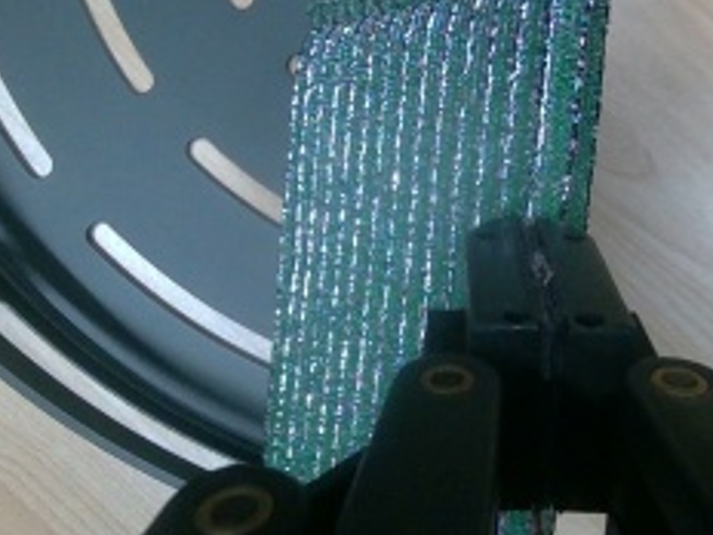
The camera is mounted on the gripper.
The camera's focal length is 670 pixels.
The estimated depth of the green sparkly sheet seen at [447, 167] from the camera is 13.7 cm.
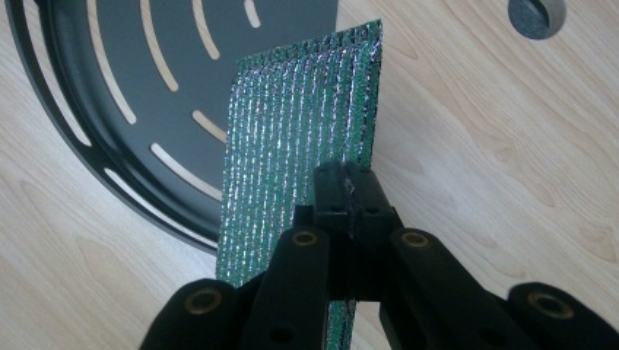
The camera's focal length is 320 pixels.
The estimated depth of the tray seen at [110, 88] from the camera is 24.2 cm.
